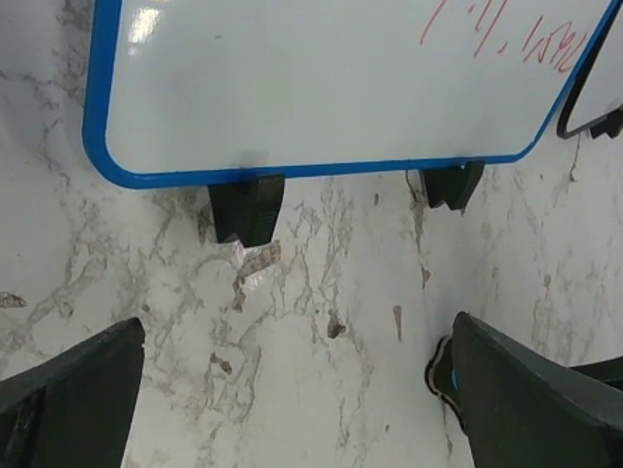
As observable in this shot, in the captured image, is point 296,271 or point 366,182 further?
point 366,182

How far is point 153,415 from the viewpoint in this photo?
21.1 centimetres

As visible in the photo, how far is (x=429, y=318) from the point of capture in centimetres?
33.3

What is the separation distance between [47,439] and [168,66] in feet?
0.382

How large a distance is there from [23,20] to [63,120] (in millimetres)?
35

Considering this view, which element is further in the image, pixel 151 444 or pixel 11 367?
pixel 151 444

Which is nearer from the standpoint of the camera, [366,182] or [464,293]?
[366,182]

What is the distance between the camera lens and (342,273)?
28.6 cm

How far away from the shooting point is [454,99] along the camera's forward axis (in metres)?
0.280

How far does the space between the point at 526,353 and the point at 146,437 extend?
153 mm

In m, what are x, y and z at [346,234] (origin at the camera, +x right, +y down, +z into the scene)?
(0.018, 0.000, 0.290)

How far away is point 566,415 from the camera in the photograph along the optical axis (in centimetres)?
8.5

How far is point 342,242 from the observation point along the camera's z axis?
287mm

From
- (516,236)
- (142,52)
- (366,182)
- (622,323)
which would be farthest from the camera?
(622,323)

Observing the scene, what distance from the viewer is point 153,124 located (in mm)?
178

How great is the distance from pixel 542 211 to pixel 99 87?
1.229 feet

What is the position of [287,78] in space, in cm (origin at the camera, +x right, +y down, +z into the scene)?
(-0.9, -5.7, 20.3)

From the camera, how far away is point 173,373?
218 millimetres

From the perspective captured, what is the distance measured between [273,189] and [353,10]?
0.071 m

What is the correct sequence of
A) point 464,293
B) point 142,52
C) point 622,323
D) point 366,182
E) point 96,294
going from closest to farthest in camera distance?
point 142,52 → point 96,294 → point 366,182 → point 464,293 → point 622,323

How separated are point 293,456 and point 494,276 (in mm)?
203

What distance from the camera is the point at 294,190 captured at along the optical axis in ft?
0.878

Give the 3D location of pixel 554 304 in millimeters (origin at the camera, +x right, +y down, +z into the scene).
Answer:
(197, 57, 446)
